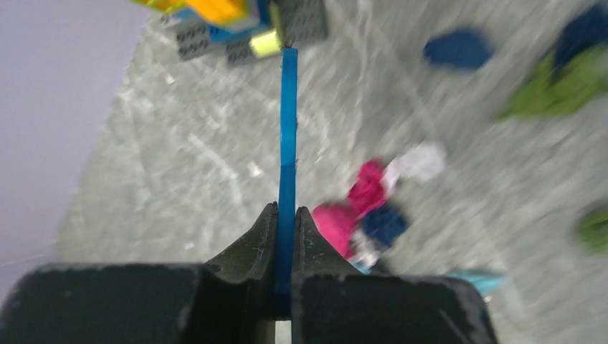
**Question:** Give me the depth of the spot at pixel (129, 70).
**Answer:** 49.0 cm

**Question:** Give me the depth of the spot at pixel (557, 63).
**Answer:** 24.9 cm

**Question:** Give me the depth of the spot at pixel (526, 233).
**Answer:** 28.6 cm

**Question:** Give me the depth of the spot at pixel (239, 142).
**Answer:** 41.5 cm

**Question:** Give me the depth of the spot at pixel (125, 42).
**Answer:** 46.7 cm

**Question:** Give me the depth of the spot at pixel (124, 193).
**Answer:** 53.4 cm

